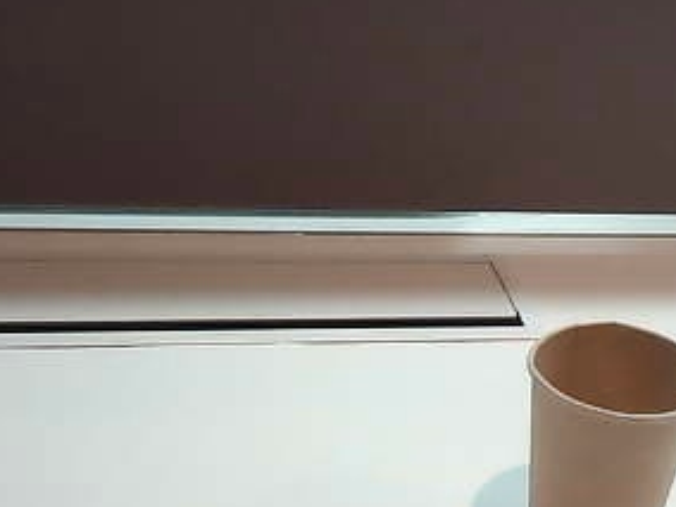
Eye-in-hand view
If you stretched a string from point (648, 196) straight to point (508, 58), how long would it be? Roughly is fine. Tell me briefly. Around 6in.
Tell me how far it is between point (429, 315) and point (358, 382). Roughly is fine. Tell me briefly. I'd say 4in.
Please give distance of point (79, 13) from point (122, 136). Roughly is fine. Tell me briefly. approx 3in
how much deeper in the frame is point (122, 136) than point (110, 498)
Roughly is fine. Tell me briefly. Approximately 9in.
Point (79, 13) is how far from the camera? Roughly is fine. Tell me briefly. Close to 26in.
